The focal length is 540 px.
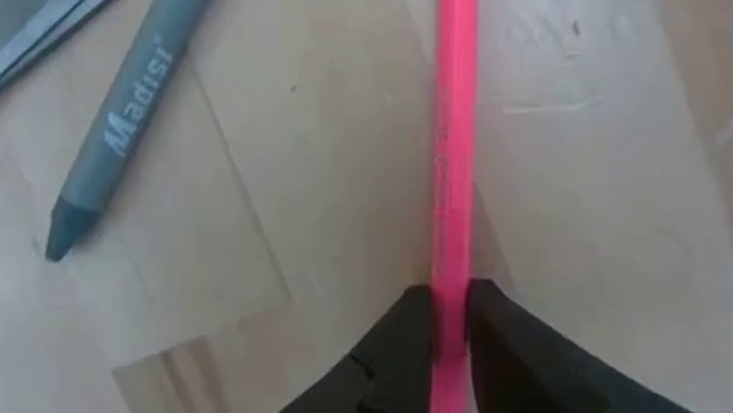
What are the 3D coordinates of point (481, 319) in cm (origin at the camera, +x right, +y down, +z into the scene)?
(2.0, 1.9, 9.1)

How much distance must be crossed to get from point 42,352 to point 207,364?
3.4 centimetres

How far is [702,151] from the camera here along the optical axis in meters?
0.092

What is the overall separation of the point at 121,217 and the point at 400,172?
0.054m

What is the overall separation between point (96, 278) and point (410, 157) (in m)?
0.066

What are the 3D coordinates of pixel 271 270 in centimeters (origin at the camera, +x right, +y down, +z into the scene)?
(-1.8, 1.2, 10.4)

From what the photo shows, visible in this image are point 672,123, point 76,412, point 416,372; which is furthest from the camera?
point 76,412

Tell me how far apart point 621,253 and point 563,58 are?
0.037 meters

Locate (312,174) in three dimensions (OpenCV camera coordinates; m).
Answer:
(-0.010, -0.006, 0.100)

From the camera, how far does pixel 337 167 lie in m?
0.100

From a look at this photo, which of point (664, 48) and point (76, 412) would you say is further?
point (76, 412)

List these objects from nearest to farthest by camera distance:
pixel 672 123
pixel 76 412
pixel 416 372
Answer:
pixel 416 372 → pixel 672 123 → pixel 76 412

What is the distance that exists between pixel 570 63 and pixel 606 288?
42mm

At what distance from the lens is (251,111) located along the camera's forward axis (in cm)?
10.0

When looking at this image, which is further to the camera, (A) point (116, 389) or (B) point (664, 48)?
(A) point (116, 389)

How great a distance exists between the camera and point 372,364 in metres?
0.072

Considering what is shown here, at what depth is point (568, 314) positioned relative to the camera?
99mm

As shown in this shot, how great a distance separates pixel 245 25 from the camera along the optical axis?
98mm

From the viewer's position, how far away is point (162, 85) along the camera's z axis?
0.099 m

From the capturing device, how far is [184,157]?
0.102 metres

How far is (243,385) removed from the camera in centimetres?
10.8

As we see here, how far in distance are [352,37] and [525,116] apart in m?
0.034
